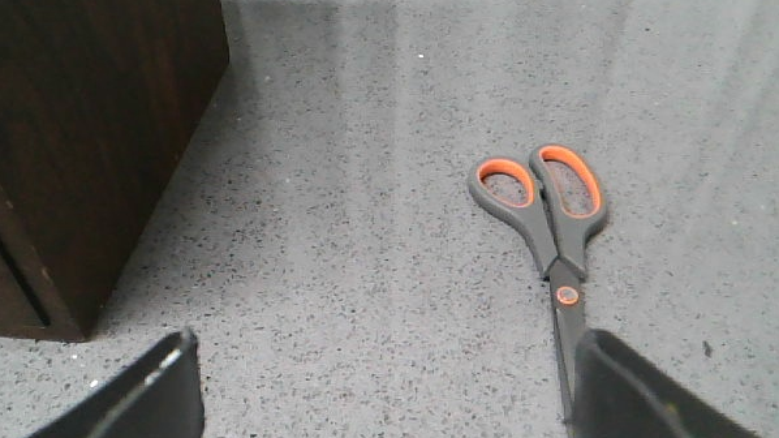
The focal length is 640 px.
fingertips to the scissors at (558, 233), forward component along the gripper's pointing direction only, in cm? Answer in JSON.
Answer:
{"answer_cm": 22.3}
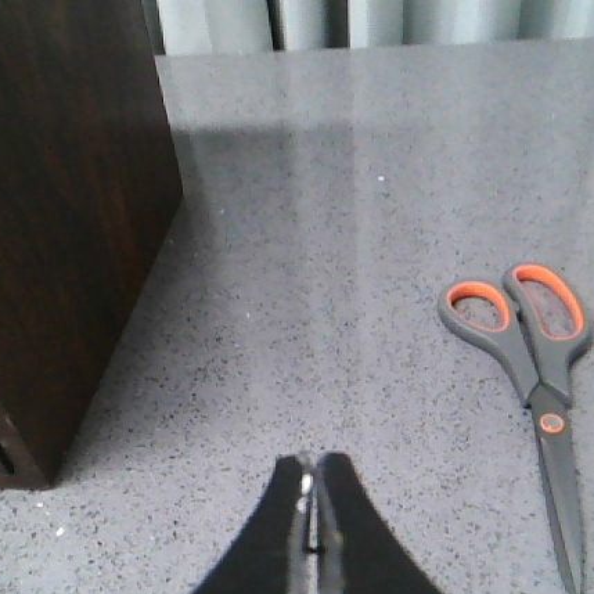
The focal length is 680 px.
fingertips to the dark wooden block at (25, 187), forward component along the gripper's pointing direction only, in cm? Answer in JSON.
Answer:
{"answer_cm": 18.8}
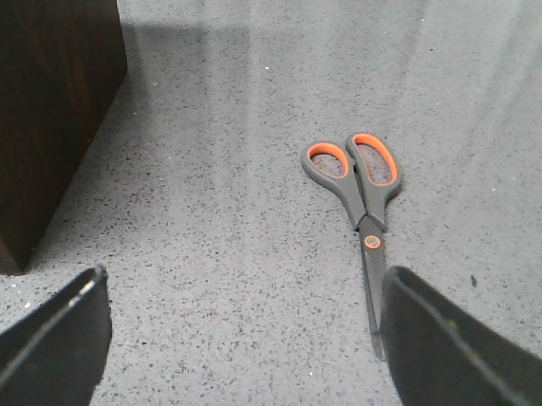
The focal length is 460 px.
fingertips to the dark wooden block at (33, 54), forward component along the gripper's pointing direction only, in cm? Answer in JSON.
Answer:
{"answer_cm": 20.5}
